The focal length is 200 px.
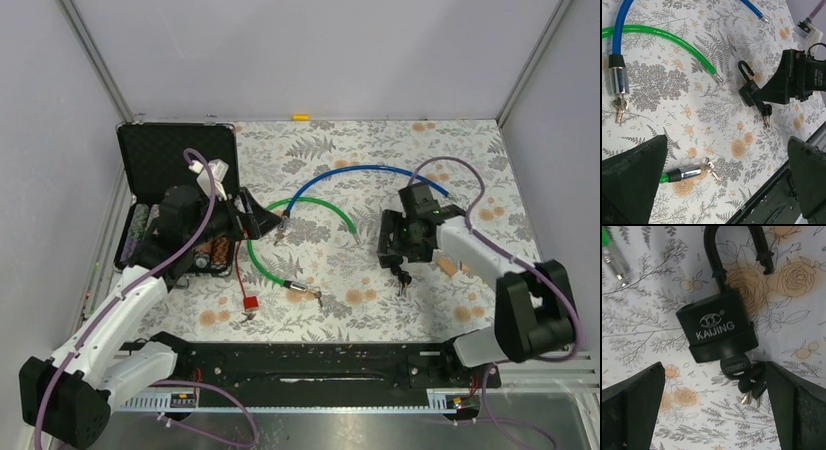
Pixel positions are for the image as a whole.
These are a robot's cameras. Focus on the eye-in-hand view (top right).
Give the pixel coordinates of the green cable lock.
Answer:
[645, 29]

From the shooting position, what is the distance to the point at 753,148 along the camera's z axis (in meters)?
0.473

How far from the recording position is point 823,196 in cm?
8.6

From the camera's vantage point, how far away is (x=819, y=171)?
3.57 inches

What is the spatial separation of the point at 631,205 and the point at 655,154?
0.117 ft

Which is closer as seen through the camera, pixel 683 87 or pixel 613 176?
pixel 613 176

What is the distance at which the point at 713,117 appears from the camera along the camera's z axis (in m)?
0.421

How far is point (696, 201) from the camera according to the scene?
360mm

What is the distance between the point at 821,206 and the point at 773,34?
62.5cm

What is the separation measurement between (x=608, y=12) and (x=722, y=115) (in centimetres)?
27.4

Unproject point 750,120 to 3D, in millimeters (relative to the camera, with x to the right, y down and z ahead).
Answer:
(90, 20, 485)

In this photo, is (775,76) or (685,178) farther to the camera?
(775,76)

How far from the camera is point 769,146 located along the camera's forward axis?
0.506m

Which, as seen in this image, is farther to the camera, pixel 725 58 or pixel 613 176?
pixel 725 58

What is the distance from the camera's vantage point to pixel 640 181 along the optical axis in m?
0.106

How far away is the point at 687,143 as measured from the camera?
37.5cm

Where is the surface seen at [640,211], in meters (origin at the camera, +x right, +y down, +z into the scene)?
(-0.039, 0.052, 0.107)

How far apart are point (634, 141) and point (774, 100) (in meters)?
0.269
